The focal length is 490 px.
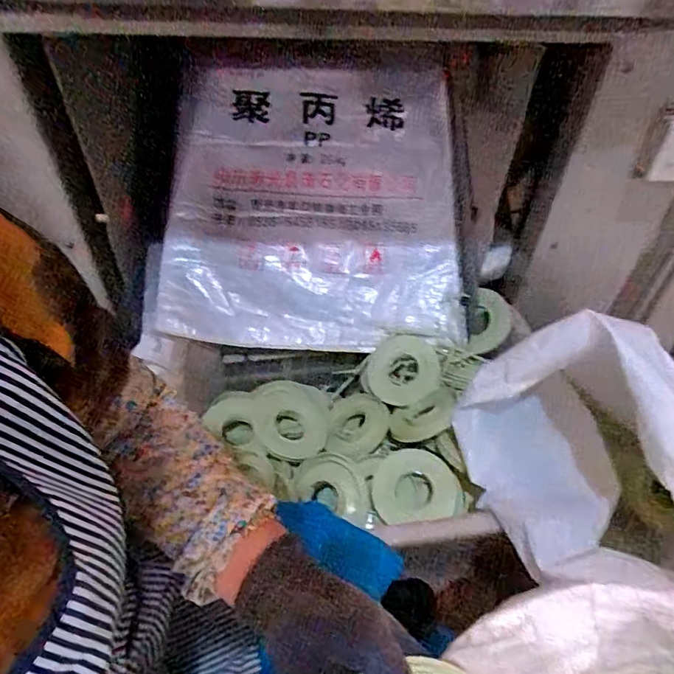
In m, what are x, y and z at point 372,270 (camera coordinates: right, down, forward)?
(0.068, -0.130, 0.966)

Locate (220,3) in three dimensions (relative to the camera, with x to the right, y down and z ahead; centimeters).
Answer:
(-12.6, -36.2, 53.7)

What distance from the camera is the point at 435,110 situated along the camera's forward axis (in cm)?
97.5

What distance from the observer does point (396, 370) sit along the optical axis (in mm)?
923

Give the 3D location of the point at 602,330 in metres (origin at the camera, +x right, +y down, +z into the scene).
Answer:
(0.304, -0.007, 0.566)

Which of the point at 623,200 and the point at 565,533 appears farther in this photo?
the point at 623,200

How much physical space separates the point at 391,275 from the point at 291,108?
1.332 feet

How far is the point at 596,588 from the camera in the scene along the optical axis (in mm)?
417

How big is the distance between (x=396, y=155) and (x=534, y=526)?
29.00 inches

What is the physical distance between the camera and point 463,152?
0.972 m

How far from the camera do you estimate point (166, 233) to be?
0.944 meters

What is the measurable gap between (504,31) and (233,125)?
604 mm

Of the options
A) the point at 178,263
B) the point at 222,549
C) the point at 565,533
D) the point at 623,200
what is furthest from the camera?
the point at 178,263

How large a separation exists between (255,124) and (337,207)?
0.253 meters

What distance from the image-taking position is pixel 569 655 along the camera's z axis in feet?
1.365

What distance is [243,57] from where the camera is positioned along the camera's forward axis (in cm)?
100.5

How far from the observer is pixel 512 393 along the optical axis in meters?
0.699

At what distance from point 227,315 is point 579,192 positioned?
2.146 ft

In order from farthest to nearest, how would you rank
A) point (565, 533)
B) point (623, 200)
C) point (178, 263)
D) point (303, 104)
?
point (303, 104), point (178, 263), point (623, 200), point (565, 533)

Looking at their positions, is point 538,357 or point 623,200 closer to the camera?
point 538,357

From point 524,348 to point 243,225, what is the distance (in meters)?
0.584

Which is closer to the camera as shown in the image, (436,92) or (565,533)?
(565,533)

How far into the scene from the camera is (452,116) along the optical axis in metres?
0.968
